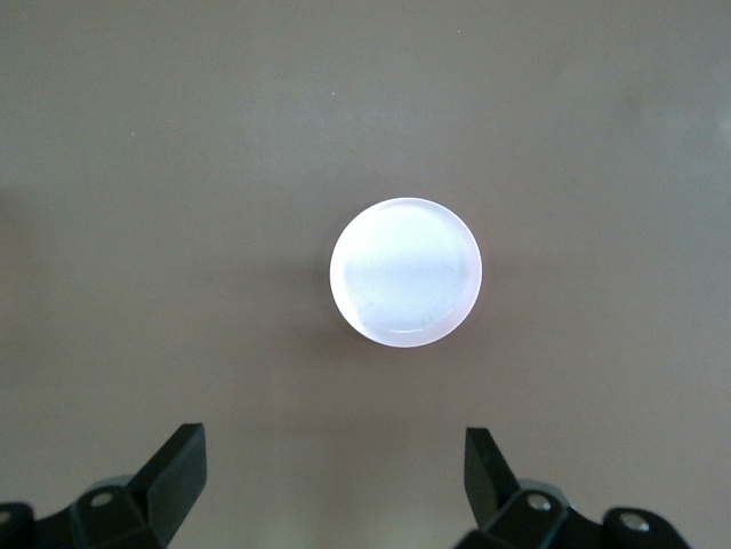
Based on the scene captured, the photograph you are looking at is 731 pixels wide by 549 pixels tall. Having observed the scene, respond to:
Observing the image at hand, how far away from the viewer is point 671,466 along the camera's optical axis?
0.615 metres

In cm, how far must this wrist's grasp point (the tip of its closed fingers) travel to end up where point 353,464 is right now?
48.4

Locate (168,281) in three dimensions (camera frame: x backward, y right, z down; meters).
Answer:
(-0.551, -0.250, 0.007)

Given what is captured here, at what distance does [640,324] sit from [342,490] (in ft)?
1.506

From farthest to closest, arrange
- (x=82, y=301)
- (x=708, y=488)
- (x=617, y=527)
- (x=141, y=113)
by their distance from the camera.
(x=708, y=488)
(x=82, y=301)
(x=141, y=113)
(x=617, y=527)

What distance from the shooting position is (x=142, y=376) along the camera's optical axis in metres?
0.575

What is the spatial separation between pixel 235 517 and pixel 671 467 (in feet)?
2.022

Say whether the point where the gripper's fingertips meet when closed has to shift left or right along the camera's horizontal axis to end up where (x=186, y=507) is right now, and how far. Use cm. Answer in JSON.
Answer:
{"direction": "left", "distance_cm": 4.4}

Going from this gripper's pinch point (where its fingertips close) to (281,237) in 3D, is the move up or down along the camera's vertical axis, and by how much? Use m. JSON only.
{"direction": "up", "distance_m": 0.108}

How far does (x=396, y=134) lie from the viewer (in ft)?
1.716

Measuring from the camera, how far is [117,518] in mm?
99

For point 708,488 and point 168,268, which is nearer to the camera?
point 168,268

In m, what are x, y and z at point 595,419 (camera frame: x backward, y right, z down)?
(-0.600, 0.311, 0.195)

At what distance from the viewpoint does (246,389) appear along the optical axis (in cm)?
58.1

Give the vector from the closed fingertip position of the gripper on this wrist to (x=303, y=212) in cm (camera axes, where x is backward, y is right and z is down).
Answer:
(-37.5, -6.8, -13.8)

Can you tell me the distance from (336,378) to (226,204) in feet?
0.853

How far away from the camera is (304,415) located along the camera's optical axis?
1.935ft

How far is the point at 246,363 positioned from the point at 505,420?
35.5 centimetres

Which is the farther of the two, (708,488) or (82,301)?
(708,488)

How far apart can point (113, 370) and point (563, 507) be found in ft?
1.986

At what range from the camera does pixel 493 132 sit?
1.721 feet

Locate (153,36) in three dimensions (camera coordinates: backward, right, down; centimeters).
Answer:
(-49.7, -24.4, -27.3)

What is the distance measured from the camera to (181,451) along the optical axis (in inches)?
5.10

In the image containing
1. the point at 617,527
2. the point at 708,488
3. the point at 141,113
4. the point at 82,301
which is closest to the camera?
the point at 617,527

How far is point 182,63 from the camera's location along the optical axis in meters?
0.503

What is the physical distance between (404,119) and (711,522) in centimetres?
71.0
